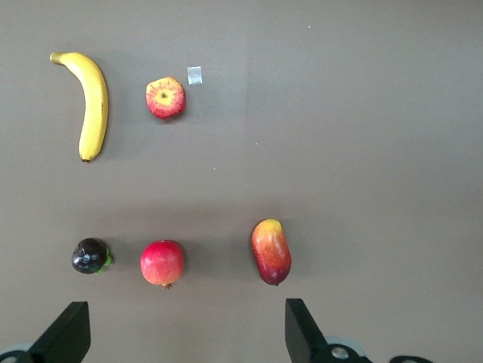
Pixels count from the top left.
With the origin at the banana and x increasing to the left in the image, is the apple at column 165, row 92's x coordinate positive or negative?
negative
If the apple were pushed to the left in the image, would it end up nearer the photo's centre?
no
